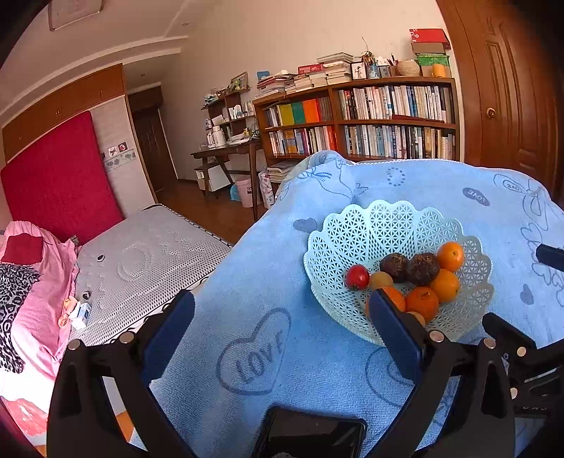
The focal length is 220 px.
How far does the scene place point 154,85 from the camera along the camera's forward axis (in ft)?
11.400

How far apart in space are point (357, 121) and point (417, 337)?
1.478 meters

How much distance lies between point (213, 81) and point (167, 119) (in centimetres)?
249.9

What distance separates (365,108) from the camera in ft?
3.858

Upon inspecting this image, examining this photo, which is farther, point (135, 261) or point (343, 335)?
point (135, 261)

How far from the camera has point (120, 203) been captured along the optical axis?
2658mm

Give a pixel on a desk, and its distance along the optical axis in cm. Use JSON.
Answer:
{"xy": [229, 152], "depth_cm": 197.8}

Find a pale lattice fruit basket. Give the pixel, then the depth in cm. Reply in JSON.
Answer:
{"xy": [388, 226], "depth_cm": 27.8}

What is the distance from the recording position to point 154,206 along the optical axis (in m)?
2.025

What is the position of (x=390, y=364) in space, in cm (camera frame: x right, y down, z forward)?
(9.9, 12.0, 15.0)

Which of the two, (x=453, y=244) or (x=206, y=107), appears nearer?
(x=453, y=244)

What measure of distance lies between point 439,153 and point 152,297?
5.477ft

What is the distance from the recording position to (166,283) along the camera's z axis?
0.889 metres

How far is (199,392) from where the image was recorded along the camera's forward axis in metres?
0.116

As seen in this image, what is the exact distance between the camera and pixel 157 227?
4.901 feet

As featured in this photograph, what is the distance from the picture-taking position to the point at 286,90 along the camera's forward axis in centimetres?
145.1

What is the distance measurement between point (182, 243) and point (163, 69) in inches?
163.35

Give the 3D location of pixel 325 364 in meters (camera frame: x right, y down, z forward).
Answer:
(0.040, 0.117, 0.161)

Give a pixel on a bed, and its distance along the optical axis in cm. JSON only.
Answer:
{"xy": [141, 261], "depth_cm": 108.7}

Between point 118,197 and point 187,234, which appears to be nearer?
point 187,234
